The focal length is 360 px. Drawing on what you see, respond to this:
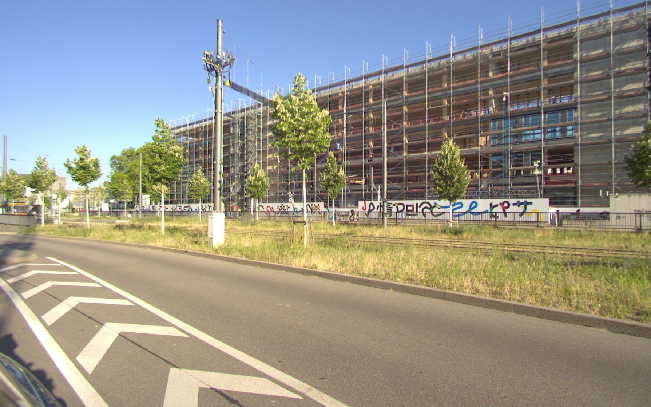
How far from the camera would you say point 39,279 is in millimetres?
7903

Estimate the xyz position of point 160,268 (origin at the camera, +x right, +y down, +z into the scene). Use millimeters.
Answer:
(-4239, 1625, 9237)

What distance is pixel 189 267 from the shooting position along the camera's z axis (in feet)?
30.9

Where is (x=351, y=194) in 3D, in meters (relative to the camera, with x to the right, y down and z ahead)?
(3.72, -1.29, 52.04)

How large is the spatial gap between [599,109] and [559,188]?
8.18m

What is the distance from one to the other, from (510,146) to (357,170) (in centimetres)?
2366

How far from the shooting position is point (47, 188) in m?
31.0

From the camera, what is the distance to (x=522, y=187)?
127 ft

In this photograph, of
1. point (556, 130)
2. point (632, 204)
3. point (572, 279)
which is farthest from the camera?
point (556, 130)

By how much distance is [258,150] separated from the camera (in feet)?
220

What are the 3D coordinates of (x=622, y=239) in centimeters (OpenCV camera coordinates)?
(1533, 182, 1908)

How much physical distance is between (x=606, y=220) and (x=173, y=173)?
3400 cm

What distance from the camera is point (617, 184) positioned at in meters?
34.0

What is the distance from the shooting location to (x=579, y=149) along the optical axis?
3726cm

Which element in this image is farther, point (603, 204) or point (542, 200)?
point (603, 204)

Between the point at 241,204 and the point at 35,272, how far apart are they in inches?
2470

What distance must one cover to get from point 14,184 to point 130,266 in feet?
126

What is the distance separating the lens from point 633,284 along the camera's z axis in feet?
19.3

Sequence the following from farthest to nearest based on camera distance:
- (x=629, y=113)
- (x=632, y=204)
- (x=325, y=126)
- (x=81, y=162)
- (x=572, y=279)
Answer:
1. (x=629, y=113)
2. (x=632, y=204)
3. (x=81, y=162)
4. (x=325, y=126)
5. (x=572, y=279)

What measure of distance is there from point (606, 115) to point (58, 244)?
4574cm

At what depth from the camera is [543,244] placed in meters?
17.4

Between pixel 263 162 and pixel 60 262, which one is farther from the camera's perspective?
pixel 263 162
